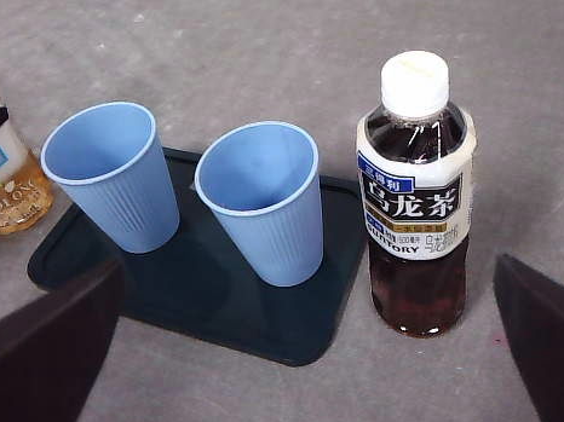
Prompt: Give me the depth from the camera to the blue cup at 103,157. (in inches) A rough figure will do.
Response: Somewhere near 17 inches.

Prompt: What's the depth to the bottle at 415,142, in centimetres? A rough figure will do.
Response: Roughly 26 centimetres.

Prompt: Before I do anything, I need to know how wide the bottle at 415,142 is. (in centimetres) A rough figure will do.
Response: Around 6 centimetres, I'd say.

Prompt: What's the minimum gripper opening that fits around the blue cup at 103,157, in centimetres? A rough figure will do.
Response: It's about 8 centimetres across.

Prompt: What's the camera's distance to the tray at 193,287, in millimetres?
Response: Maybe 423 millimetres.

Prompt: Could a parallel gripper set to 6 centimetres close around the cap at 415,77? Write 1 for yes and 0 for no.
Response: 1

